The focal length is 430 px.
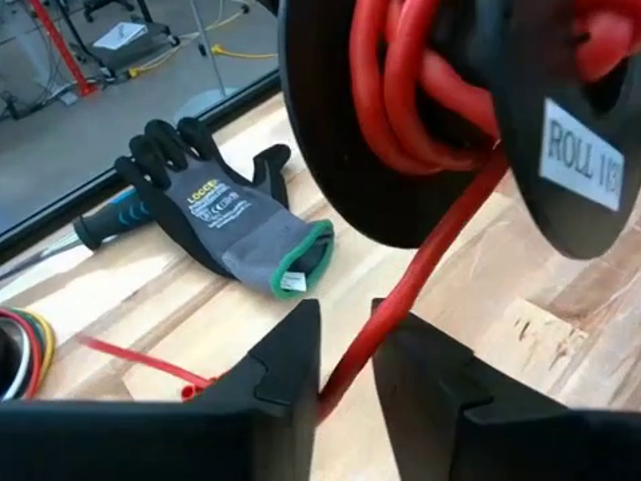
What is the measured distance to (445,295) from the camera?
0.293m

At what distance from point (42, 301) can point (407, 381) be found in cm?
37.0

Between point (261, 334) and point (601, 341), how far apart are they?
20.6 centimetres

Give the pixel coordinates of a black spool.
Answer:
(329, 147)

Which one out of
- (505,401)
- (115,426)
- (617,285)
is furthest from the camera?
(617,285)

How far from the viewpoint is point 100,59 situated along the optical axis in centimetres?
285.2

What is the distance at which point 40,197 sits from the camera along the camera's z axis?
77.89 inches

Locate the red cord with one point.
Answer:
(406,91)

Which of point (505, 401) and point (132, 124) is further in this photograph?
point (132, 124)

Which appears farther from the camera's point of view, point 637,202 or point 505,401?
point 637,202

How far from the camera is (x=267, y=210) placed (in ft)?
1.181

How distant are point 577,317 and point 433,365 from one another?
9.58 inches

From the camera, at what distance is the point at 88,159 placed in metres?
2.151

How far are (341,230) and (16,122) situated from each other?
3117mm

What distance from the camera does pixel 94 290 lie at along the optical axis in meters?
0.347

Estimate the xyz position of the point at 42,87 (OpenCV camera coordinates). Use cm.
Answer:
(-188.3, -103.4, 279.4)

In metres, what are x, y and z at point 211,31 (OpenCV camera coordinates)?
(-0.799, -1.527, 3.115)

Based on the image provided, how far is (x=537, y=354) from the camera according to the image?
25.6 centimetres

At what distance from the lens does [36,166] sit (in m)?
2.197
